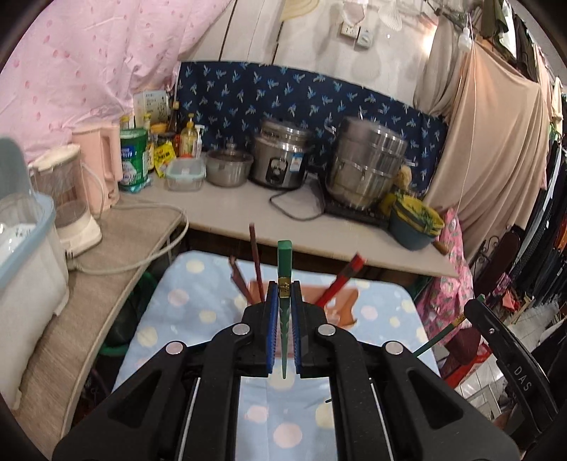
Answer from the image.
> What is the depth value of the orange holder at column 340, row 305? Measure in mm.
377 millimetres
> Quick one: how much further out is the grey counter at column 241, row 220 than the blue dotted tablecloth at column 198, row 294? Measure in mm.
210 millimetres
> Is the bowl at column 229, row 167 located more distant from the camera compared to the pink kettle at column 102, row 163?
yes
> Distance from camera to the steel steamer pot at column 365, row 163: does it exceed 1000 millimetres?
no
